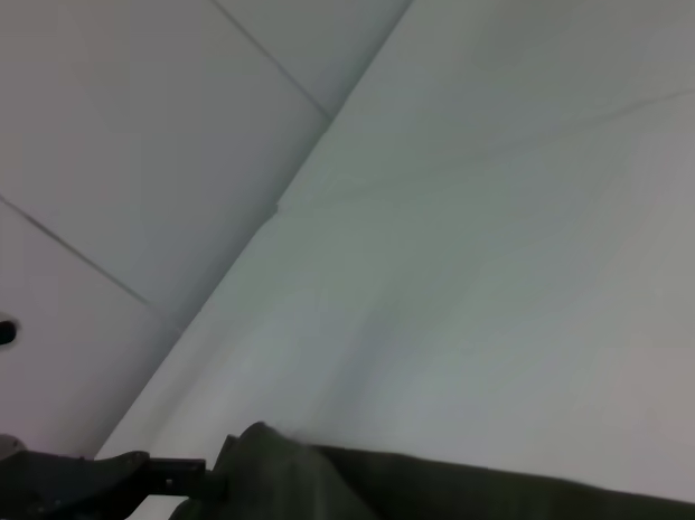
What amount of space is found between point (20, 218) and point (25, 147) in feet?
0.274

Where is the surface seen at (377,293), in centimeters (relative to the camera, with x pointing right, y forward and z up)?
(2.5, 55.1, -2.7)

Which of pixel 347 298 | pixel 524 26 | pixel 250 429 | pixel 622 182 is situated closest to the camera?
pixel 622 182

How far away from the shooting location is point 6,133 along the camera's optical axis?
0.789m

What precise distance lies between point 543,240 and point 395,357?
0.127m

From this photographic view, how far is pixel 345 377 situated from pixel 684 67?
31.4 cm

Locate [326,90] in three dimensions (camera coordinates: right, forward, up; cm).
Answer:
(-3.2, 102.3, 25.6)

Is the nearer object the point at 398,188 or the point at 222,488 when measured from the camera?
the point at 222,488

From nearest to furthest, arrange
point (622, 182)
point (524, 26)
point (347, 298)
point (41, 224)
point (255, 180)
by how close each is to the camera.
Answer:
point (622, 182), point (347, 298), point (524, 26), point (41, 224), point (255, 180)

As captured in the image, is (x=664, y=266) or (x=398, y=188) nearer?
(x=664, y=266)

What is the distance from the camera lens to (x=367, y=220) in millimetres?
664

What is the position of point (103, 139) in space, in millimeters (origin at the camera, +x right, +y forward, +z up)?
(-302, 848, 150)

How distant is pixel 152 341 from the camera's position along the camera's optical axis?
879mm

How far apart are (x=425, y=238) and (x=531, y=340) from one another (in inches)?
7.26

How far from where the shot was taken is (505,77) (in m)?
0.651

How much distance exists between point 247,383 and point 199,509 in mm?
170

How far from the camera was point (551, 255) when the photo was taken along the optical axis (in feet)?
1.385

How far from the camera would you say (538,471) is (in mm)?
320

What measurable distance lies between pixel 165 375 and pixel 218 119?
35.4cm

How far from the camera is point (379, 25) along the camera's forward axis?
3.539 feet

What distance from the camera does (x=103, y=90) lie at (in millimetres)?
847

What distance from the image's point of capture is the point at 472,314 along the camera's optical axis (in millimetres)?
439

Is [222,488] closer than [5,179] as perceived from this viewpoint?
Yes
